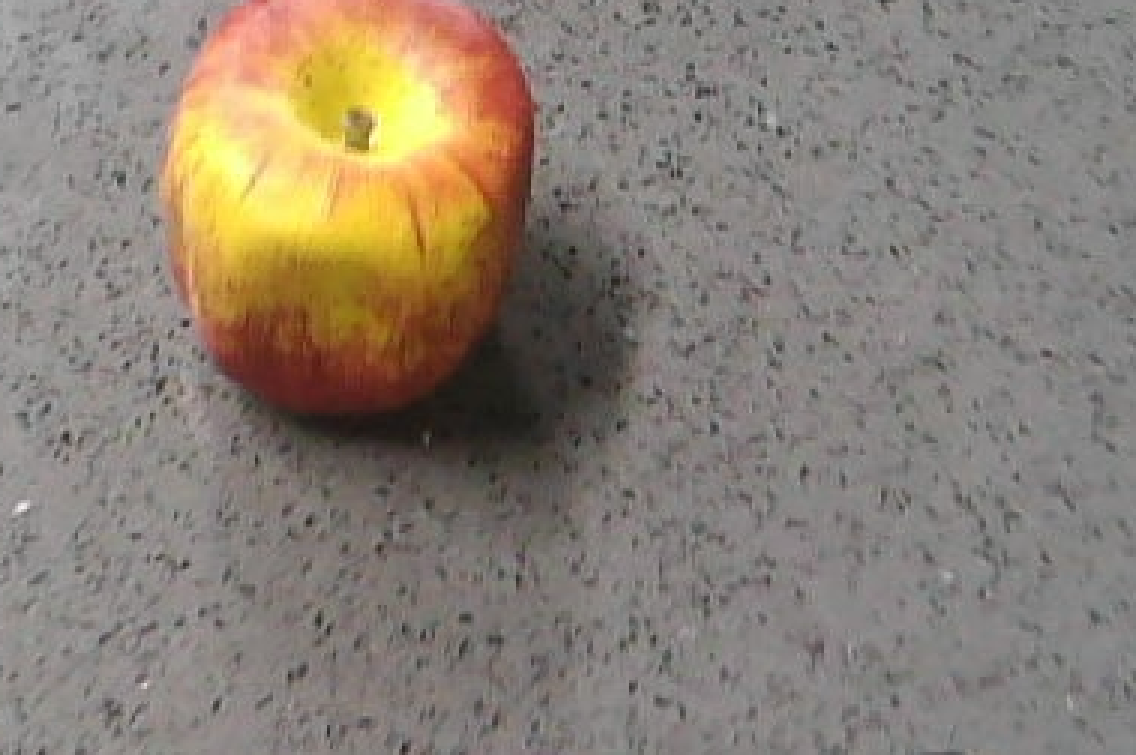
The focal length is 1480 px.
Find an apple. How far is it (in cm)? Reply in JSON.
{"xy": [349, 142], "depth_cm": 25.6}
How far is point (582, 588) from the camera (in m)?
0.29
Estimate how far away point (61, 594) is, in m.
0.28
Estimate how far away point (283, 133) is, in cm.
25.1
